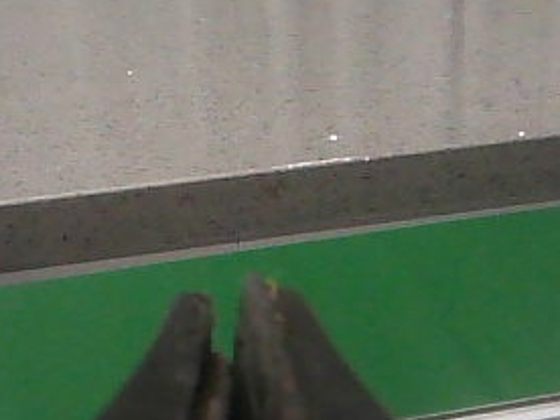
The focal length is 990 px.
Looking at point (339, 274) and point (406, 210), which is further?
point (406, 210)

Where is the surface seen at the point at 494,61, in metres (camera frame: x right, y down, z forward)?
(0.152, -0.105, 0.708)

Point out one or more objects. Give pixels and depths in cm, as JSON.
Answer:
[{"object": "polished speckled grey stone-like counter", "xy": [201, 82], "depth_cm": 70.2}]

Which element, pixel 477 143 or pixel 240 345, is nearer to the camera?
pixel 240 345

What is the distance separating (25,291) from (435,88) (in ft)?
1.02

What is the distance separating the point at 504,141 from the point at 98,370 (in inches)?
10.92

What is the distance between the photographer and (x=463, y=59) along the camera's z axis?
2.347 ft

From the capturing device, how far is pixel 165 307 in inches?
19.03

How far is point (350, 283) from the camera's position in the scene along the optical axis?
49.8 cm

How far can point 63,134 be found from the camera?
62.3 cm

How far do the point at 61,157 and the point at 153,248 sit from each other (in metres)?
0.08

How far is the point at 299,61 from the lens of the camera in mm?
733

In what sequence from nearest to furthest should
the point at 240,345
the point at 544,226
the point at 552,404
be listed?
1. the point at 240,345
2. the point at 552,404
3. the point at 544,226

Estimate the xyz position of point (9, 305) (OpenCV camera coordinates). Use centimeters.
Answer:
(-13.4, 4.7, 49.3)

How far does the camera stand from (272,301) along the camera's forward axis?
0.353 ft

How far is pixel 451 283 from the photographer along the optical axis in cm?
49.5

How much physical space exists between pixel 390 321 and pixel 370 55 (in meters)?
0.31

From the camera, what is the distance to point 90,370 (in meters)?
0.45
